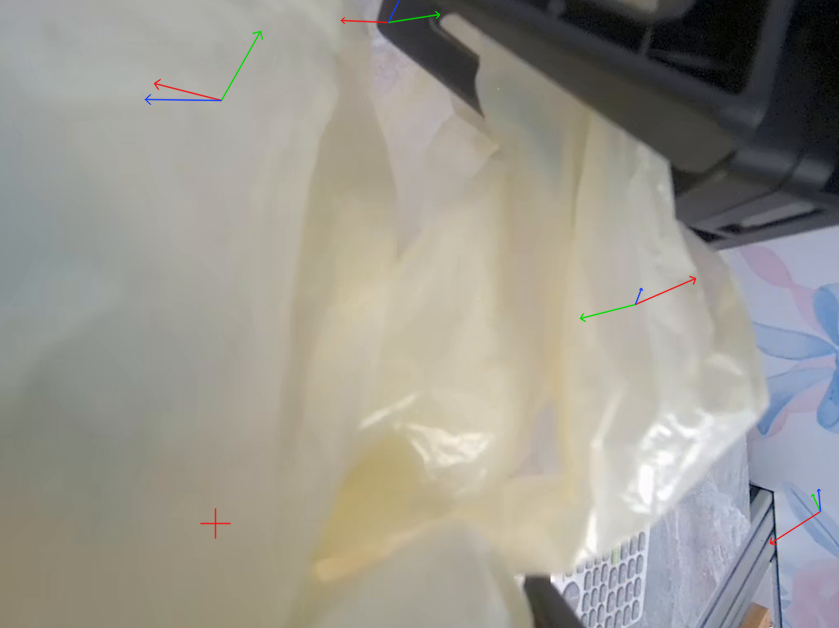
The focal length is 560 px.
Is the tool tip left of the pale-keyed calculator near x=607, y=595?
Yes
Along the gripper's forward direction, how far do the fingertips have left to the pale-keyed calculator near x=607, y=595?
16.5 cm
